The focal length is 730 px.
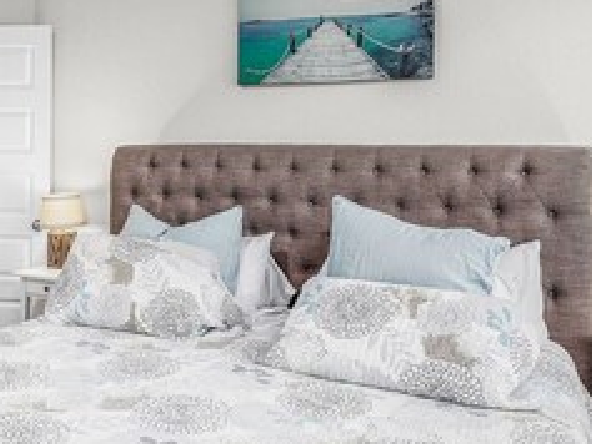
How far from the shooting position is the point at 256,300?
3037 mm

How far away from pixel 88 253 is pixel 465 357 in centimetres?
144

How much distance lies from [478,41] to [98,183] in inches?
83.8

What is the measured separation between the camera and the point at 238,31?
11.6 feet

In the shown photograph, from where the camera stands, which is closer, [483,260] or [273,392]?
[273,392]

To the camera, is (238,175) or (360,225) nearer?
(360,225)

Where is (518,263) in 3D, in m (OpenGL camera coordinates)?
(0.77, -0.13, -2.80)

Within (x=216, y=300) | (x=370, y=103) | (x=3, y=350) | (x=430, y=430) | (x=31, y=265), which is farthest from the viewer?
(x=31, y=265)

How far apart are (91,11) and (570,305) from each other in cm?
280

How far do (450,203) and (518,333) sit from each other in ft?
3.10

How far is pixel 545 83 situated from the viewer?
10.0 ft

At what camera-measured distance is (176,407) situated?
1.90 m

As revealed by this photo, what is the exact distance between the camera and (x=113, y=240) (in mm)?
2839

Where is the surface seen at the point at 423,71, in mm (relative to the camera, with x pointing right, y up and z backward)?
(522, 653, -3197)

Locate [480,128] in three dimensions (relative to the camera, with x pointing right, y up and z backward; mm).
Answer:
(738, 400, -3162)

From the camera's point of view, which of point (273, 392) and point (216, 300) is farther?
point (216, 300)

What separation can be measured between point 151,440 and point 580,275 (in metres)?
1.87

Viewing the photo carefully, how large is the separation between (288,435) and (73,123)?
111 inches

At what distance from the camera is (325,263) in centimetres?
303

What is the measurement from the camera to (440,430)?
189 centimetres

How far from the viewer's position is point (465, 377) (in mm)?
2106

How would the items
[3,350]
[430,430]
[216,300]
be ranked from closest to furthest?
[430,430], [3,350], [216,300]

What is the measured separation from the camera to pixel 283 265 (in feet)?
10.9
